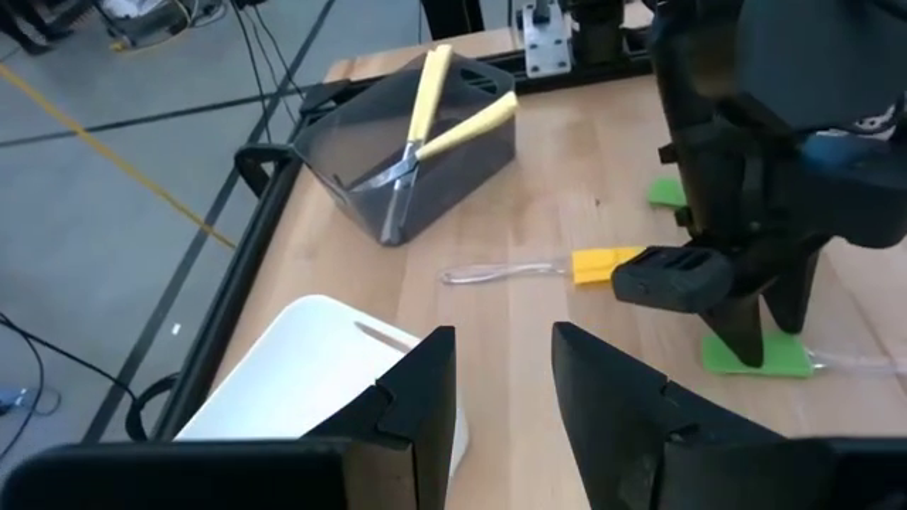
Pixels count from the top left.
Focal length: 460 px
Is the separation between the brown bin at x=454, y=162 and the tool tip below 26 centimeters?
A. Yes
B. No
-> B
